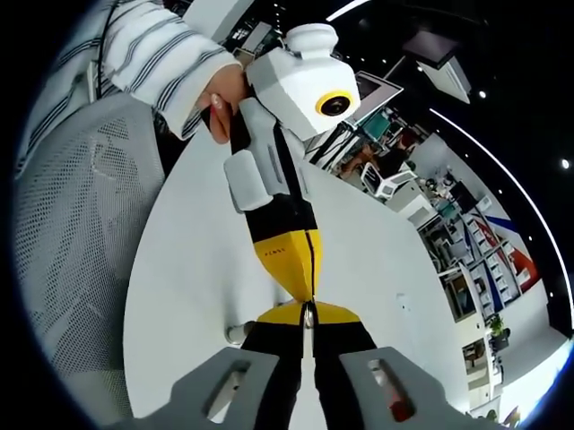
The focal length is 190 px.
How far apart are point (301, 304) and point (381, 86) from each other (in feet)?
2.556

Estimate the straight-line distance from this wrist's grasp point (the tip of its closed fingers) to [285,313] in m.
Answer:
0.035

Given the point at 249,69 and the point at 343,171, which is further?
the point at 343,171

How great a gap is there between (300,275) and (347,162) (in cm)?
240.6

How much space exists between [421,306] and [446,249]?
4.542 metres

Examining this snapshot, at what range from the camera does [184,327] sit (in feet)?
0.525

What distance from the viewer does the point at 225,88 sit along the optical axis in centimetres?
10.7

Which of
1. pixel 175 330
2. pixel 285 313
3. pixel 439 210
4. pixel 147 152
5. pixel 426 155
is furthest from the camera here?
pixel 426 155

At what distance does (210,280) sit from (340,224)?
1.170 ft

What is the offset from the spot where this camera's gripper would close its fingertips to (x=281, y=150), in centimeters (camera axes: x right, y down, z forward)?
(-1.7, -11.2, 0.8)

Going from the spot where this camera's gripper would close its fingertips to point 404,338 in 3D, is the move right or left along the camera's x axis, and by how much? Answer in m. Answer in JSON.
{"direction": "right", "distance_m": 0.262}

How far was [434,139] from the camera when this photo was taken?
14.655 ft

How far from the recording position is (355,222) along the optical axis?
0.547 m

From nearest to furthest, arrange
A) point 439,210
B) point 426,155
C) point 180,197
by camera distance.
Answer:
point 180,197 → point 439,210 → point 426,155

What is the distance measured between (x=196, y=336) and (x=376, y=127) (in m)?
1.994

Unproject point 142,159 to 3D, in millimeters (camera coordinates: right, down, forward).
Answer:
(-224, -86, 193)

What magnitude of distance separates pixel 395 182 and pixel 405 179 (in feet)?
0.454

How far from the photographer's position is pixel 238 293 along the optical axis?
229mm

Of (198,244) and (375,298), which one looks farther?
(375,298)

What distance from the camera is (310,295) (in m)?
0.108

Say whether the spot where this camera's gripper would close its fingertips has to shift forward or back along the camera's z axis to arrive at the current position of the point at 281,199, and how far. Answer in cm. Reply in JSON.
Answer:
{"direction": "back", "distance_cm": 2.3}

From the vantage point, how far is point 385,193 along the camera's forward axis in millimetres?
2273

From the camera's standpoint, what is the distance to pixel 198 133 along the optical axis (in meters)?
0.380

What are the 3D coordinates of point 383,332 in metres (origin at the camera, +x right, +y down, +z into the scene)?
(0.182, 0.245, 0.329)

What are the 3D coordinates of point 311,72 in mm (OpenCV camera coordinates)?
(8, -89, 89)

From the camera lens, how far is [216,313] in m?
0.194

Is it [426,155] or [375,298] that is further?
[426,155]
